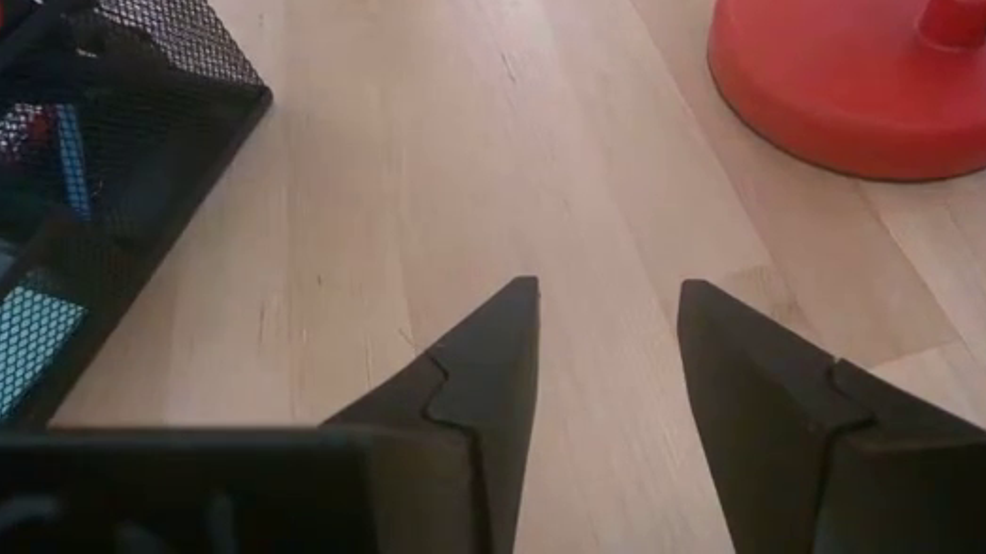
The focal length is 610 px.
1. left/right + up/down from the gripper axis to the organizer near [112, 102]
I need it in centimeters. Format: JSON Positive means left and down.
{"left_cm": 19.0, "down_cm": -1.3}
2. How much approach distance remains between the fingertips and the organizer (centimeters)? Format: JSON
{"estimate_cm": 14.6}
